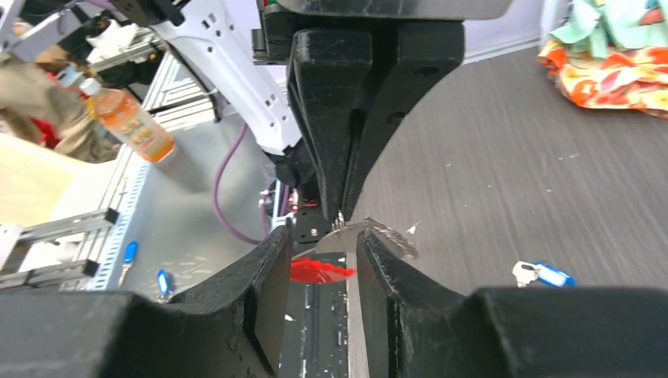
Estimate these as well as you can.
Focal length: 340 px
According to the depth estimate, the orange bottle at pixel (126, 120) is 67.3 centimetres from the camera.
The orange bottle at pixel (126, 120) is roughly 7.8 centimetres across.
